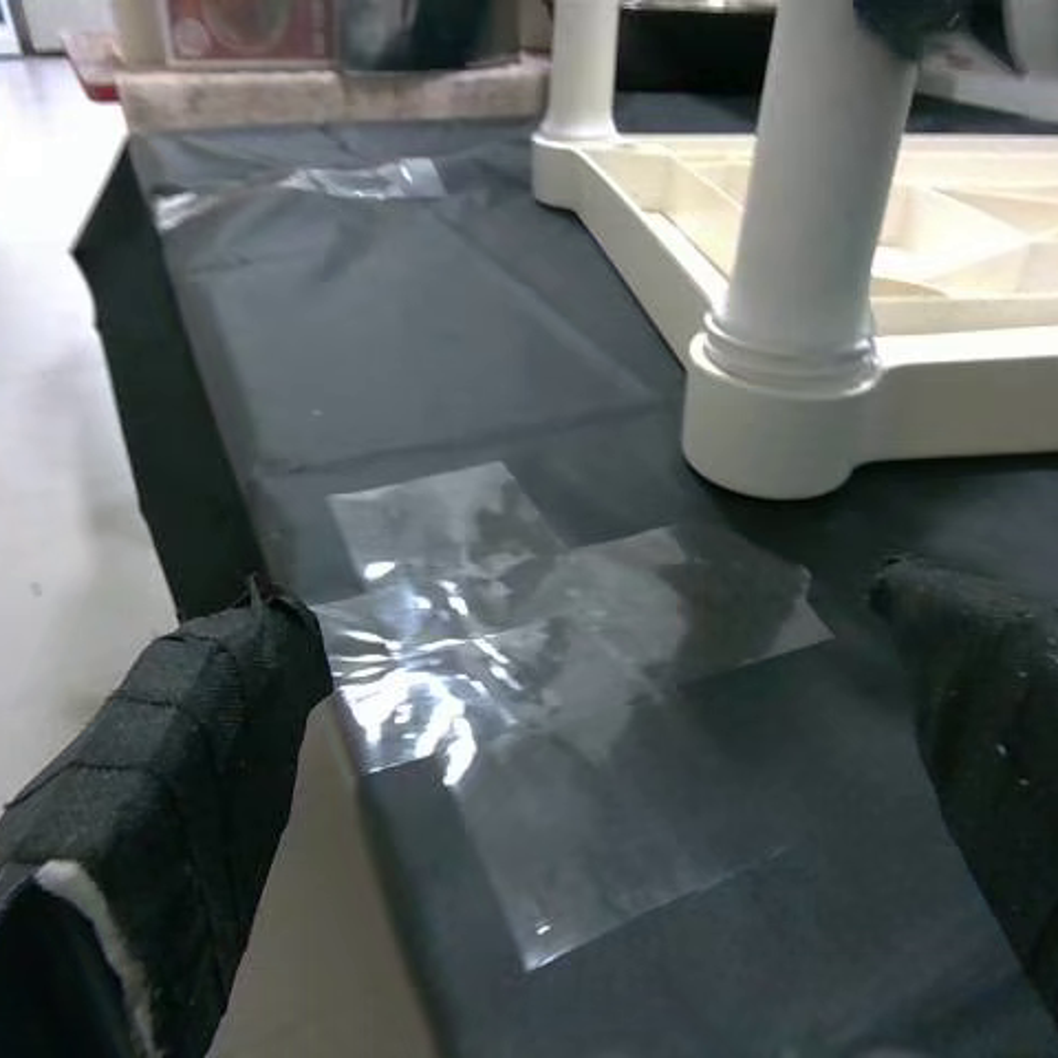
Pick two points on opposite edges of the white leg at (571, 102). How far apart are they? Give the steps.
True span ~ 3.6 cm
Edges: (548, 102), (612, 104)
Span in pixels = sqrt((612 - 548)**2 + (104 - 102)**2) = 64 px
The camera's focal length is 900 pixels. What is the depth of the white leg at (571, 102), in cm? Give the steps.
Depth = focal length * true span / span in pixels = 900 * 3.6 / 64 = 50.6 cm
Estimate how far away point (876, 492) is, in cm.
27.3
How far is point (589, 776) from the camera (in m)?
0.178
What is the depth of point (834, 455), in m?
0.261
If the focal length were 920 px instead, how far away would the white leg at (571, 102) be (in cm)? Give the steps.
Depth = focal length * true span / span in pixels = 920 * 3.6 / 64 = 51.8 cm
